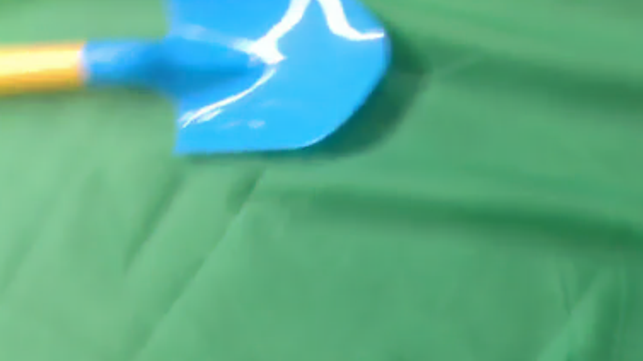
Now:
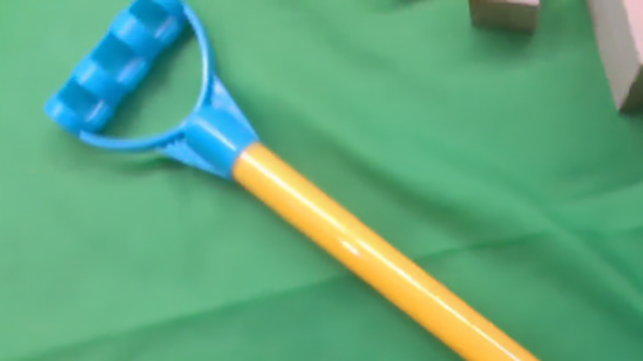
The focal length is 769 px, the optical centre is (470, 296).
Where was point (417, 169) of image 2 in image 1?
out of view
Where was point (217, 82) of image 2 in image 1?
out of view
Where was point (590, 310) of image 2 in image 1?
out of view
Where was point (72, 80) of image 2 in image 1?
out of view
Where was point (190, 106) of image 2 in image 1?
out of view
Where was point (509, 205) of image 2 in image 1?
out of view
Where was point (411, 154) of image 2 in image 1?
out of view
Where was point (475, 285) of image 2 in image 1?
out of view
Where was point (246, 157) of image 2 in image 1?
out of view
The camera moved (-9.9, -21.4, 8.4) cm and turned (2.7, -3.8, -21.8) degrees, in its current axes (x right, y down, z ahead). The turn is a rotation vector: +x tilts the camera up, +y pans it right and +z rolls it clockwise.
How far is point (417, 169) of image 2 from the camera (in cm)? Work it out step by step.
Same point in image 1: out of view, so can't triangulate
Depth ≈ 34.9 cm
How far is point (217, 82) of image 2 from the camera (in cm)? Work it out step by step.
Same point in image 1: out of view, so can't triangulate
Depth ≈ 34.3 cm
